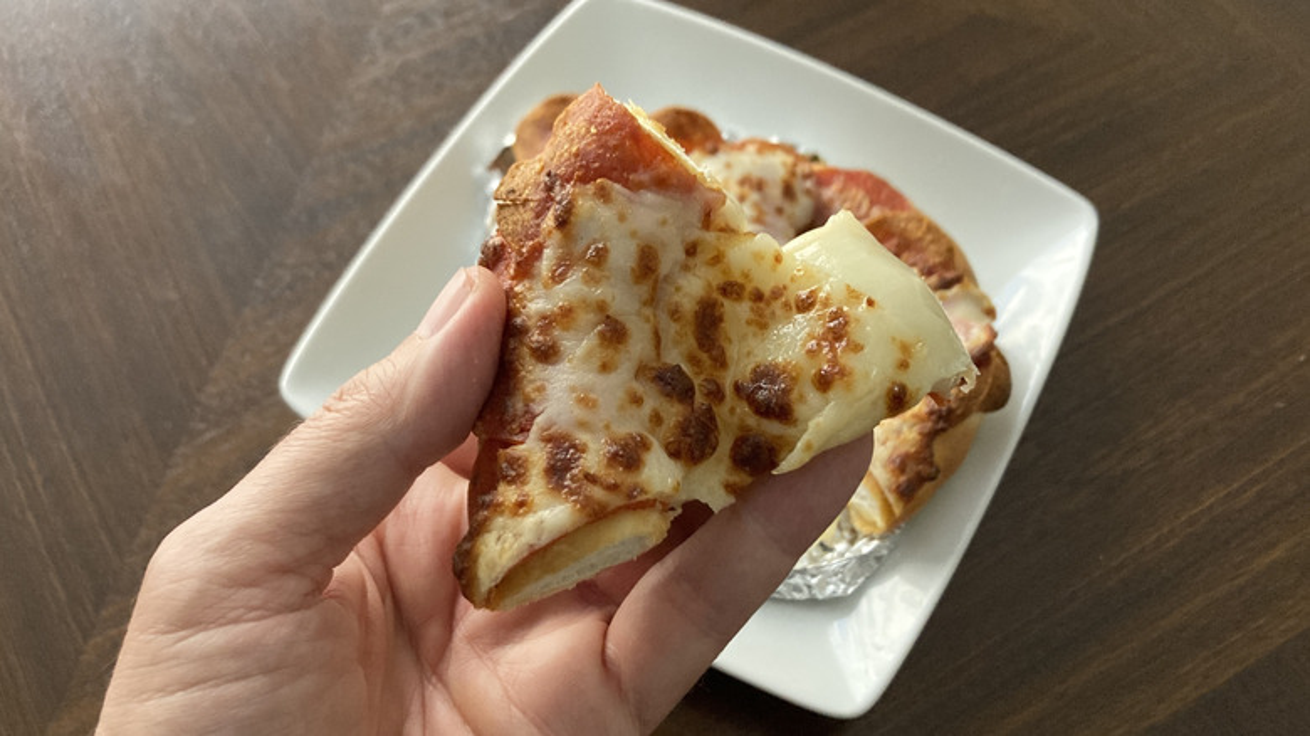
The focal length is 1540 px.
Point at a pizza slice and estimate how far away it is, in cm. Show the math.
Position in the image: (667, 355)
Endpoints: (471, 481), (864, 229)
Apparent size = √((864 − 471)² + (481 − 229)²) = 467 px
True size ≈ 9.5 cm
Depth = focal length × true size / apparent size = 1540 × 9.5 / 467 = 31.3 cm
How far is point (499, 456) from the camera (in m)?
0.309
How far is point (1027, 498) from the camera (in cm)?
45.9
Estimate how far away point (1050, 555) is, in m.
0.449
